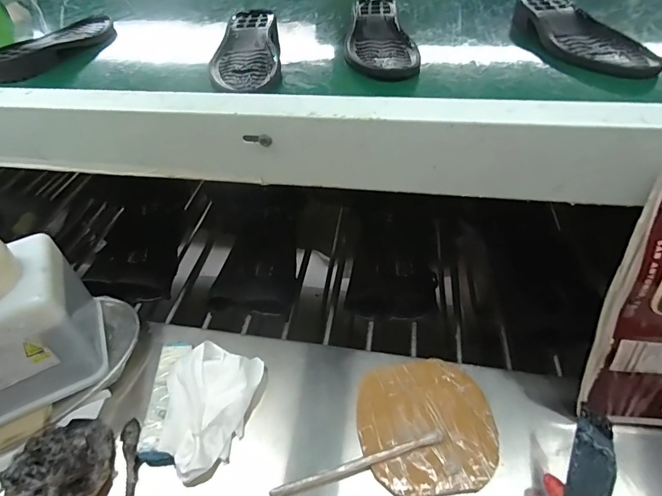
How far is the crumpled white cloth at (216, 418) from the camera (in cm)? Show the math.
Edges: (228, 352), (183, 483)
Actual size ≈ 16.6 cm
Size in pixels = √((228 − 183)² + (483 − 352)²) = 139 px
Focal length ≈ 400 px
Depth = focal length × actual size ÷ size in pixels = 400 × 16.6 ÷ 139 = 47.8 cm
